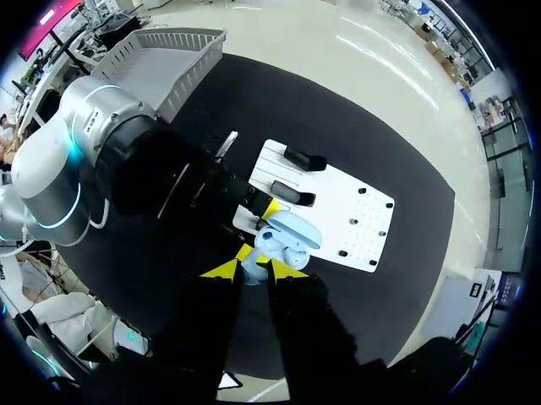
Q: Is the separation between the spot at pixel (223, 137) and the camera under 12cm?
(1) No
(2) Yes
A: 1
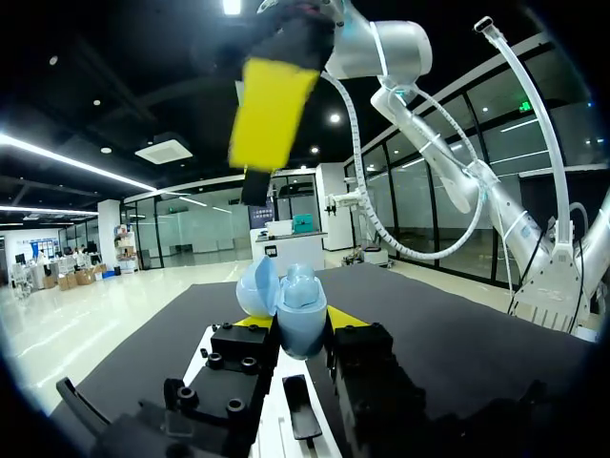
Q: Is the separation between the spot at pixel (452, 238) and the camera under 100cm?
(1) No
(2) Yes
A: 1
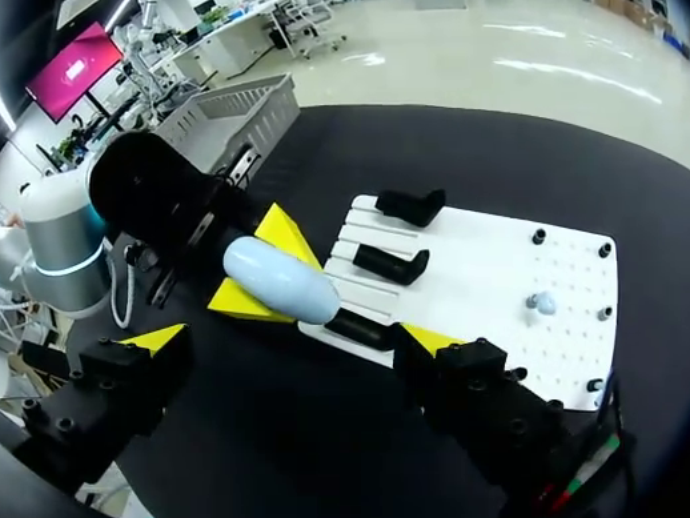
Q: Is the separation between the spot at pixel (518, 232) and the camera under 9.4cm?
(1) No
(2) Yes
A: 1
